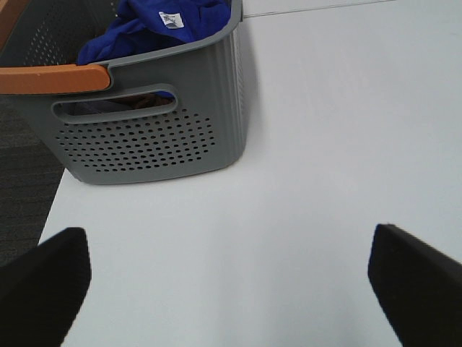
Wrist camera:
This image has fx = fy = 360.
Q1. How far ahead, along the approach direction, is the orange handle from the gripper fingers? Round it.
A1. The orange handle: 21 centimeters.

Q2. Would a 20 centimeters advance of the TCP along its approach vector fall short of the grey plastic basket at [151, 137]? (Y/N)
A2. Y.

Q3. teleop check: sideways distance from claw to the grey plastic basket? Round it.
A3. It's 8 centimeters left.

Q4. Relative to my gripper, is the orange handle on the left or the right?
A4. Looks like left.

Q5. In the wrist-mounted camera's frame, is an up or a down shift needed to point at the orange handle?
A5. Up from the camera's view.

